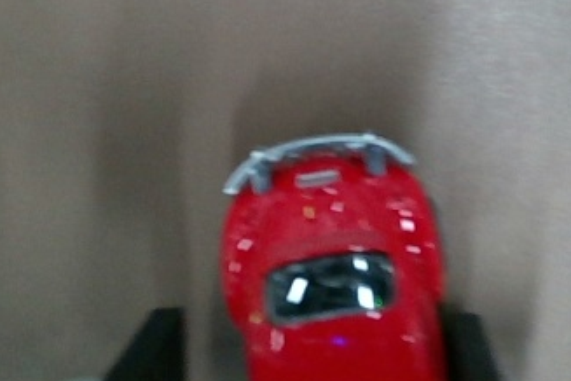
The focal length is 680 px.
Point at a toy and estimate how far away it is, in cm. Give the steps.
Position in the image: (334, 308)
Opposite edges: (239, 330), (438, 323)
Size in the image = √((438 - 239)² + (330 - 323)²) = 199 px
Actual size ≈ 3.9 cm
Distance = focal length × actual size / size in the image = 680 × 3.9 / 199 = 13.3 cm
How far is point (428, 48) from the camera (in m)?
0.152
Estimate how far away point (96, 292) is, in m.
0.157
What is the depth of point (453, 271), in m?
0.158
